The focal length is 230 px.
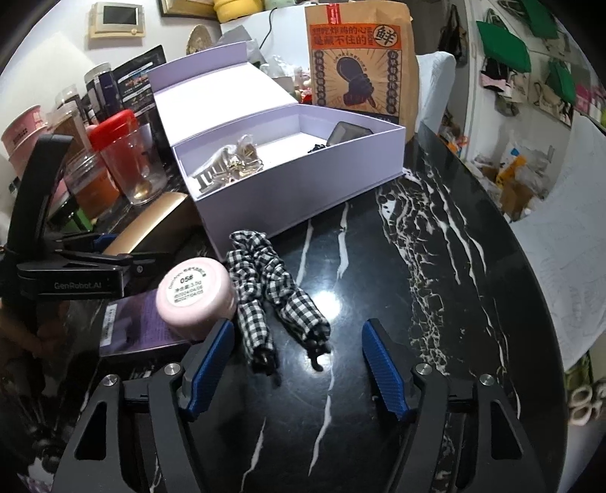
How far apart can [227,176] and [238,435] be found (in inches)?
8.68

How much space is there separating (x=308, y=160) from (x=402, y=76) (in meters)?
0.21

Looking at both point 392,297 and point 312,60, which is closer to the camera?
point 392,297

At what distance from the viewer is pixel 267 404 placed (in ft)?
0.35

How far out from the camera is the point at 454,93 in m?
1.39

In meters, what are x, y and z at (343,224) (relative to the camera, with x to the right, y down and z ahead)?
(0.038, -0.029, 0.192)

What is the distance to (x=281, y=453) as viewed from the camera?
3.39 inches

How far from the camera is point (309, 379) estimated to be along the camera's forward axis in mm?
113

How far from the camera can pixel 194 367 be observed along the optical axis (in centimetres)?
7.4

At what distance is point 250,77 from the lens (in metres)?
0.35

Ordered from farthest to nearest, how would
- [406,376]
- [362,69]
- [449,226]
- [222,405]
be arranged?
[362,69] > [449,226] > [222,405] > [406,376]

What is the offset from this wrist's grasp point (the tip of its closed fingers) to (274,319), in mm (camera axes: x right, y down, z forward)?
(-16, 1, 11)

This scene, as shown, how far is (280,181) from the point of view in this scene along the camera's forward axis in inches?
6.52

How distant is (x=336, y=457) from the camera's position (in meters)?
0.08

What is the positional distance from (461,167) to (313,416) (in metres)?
0.34

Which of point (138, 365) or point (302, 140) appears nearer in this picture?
point (138, 365)

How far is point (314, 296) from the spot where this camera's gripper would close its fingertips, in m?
0.02

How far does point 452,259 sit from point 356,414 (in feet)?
0.43

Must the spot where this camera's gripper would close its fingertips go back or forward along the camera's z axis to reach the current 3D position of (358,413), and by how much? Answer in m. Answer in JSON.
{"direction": "back", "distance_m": 0.033}

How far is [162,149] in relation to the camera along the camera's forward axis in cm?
40.0

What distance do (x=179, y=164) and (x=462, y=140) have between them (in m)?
2.08

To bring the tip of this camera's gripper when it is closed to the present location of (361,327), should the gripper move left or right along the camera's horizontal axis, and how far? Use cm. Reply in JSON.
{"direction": "right", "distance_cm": 3.6}

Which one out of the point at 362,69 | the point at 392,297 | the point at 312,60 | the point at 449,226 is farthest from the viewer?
the point at 312,60

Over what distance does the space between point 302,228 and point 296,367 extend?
0.376 ft

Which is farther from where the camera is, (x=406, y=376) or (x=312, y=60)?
(x=312, y=60)

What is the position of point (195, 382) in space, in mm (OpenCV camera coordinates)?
(-36, 43, 68)

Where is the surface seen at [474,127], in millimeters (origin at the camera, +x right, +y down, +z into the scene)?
(1394, -1038, 1238)
